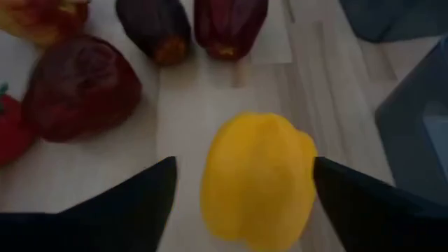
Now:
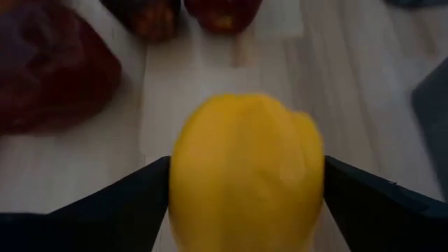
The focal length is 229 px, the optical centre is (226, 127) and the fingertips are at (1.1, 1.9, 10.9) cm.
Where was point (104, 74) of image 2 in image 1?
[130, 93]
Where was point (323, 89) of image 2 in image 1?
[307, 106]
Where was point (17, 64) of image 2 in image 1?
[69, 88]
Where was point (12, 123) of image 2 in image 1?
[60, 132]
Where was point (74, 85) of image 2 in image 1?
[108, 102]
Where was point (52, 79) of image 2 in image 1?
[93, 99]
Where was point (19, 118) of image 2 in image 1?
[65, 128]
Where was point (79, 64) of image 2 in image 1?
[113, 87]
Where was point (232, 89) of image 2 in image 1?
[233, 105]
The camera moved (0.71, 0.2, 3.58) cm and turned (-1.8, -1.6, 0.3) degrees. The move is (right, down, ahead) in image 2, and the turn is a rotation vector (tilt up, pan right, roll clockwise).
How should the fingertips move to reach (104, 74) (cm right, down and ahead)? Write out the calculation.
Match in image 1: (130, 93)
Lens distortion: small
Without the rotation = (130, 93) rotated by (1.8, 1.6, -0.3) degrees = (137, 87)
Shift in x = 137 − 104 = 33 px
Pixels from centre = 137 − 226 = -89 px
Depth = (focal length × move right − pixels from centre × move ahead) / shift = (229 × 0.71 − (-89) × 3.58) / 33 = (162.59 − (-318.62)) / 33 = 481.21 / 33 = 14.6 cm
Right of the camera = (x − centre x) × depth / focal length = (104 − 226) × 14.6 / 229 = -7.8 cm
Down from the camera = (y − centre y) × depth / focal length = (74 − 127) × 14.6 / 229 = -3.4 cm
Offset = (right, down, depth) − fingertips = (-7.8, -3.4, 14.6) − (1.1, 1.9, 10.9) = (-8.9, -5.3, 3.7) cm
Between the fingers? no
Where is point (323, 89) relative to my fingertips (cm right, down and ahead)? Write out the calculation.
Match in image 1: (307, 106)
Lens distortion: small
Without the rotation = (307, 106) rotated by (1.8, 1.6, -0.3) degrees = (314, 98)
Shift in x = 314 − 323 = -9 px, too small to triangulate
Depth ≈ 15.8 cm
Right of the camera = (x − centre x) × depth / focal length = (323 − 226) × 15.8 / 229 = 6.7 cm
Down from the camera = (y − centre y) × depth / focal length = (89 − 127) × 15.8 / 229 = -2.6 cm
Offset = (right, down, depth) − fingertips = (6.7, -2.6, 15.8) − (1.1, 1.9, 10.9) = (5.6, -4.5, 4.9) cm
Between the fingers? no
